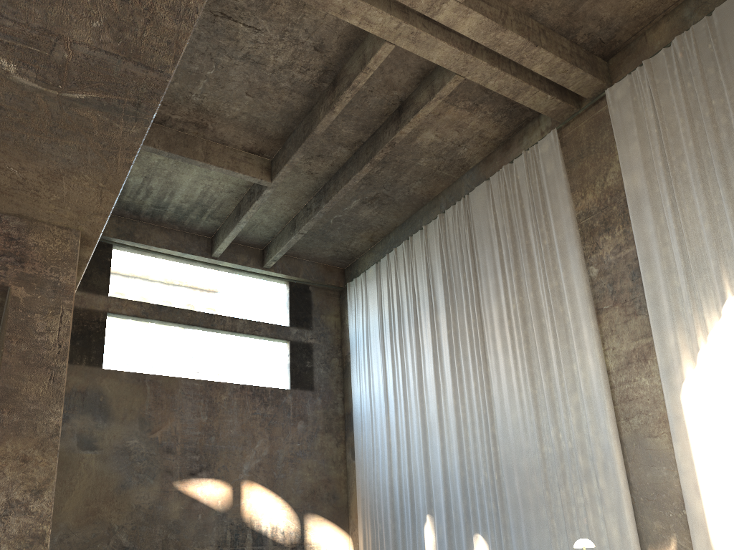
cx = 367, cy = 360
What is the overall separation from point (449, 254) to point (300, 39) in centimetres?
554

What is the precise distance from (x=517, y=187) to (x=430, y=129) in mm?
2097

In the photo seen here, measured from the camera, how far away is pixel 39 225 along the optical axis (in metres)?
5.01

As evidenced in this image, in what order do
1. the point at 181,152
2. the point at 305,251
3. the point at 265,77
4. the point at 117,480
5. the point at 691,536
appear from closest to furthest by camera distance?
the point at 691,536 < the point at 265,77 < the point at 181,152 < the point at 117,480 < the point at 305,251

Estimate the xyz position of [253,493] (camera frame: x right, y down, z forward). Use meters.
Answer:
(-2.76, 3.25, 15.29)

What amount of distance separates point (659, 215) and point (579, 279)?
1.64m

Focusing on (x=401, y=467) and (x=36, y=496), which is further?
(x=401, y=467)

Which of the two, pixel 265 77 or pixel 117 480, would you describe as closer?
pixel 265 77

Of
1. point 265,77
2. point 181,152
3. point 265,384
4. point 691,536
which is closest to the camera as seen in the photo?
point 691,536

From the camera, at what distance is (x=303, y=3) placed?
9679 millimetres

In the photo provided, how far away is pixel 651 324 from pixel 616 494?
2667 millimetres

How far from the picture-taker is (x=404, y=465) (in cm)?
1443

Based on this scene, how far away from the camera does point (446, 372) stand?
1357cm

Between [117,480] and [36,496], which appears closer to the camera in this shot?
[36,496]

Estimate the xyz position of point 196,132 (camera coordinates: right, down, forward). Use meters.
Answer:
(-3.36, -4.47, 12.39)

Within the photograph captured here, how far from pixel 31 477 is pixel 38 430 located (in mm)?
342

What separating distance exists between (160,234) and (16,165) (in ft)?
38.4

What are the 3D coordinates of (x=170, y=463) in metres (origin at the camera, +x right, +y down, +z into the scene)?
(-4.49, 2.38, 14.44)

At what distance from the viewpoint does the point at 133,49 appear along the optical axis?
3.42 meters

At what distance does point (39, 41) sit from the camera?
11.0ft

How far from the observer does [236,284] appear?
43973mm

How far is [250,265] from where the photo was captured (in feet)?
54.9

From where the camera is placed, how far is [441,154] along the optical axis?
13444 mm
